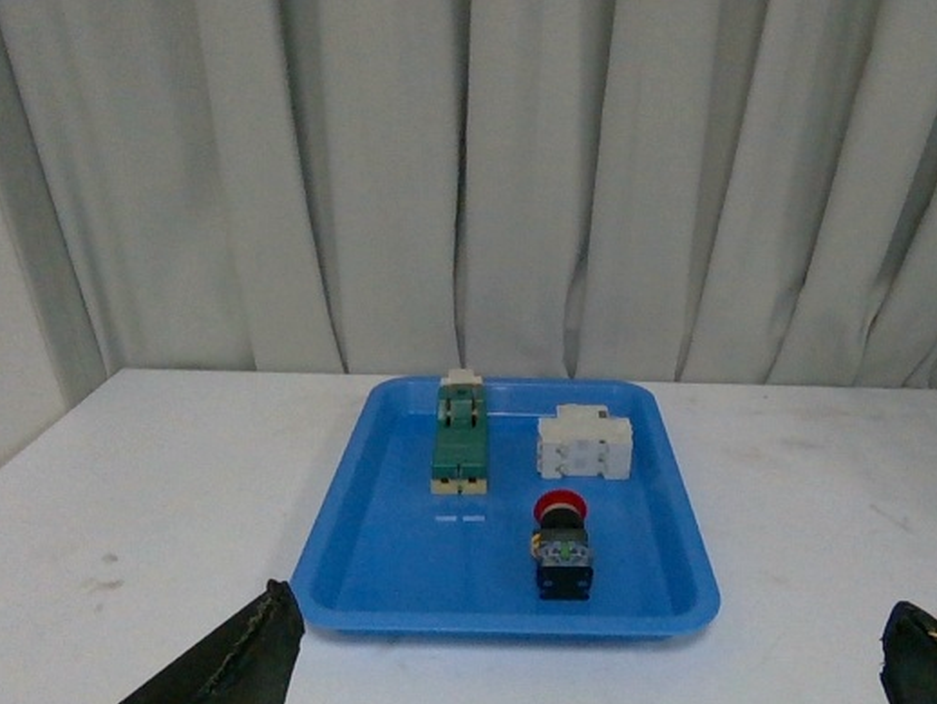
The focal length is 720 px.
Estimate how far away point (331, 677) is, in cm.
41.9
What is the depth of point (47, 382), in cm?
67.0
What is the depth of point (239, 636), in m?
0.085
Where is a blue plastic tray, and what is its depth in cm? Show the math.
Location: (400, 560)
Edges: (322, 504), (689, 511)
Size in pixels = sqrt((689 - 322)^2 + (511 - 504)^2) = 367 px
Actual size ≈ 26.2 cm
Depth = focal length * actual size / size in pixels = 720 * 26.2 / 367 = 51.4 cm
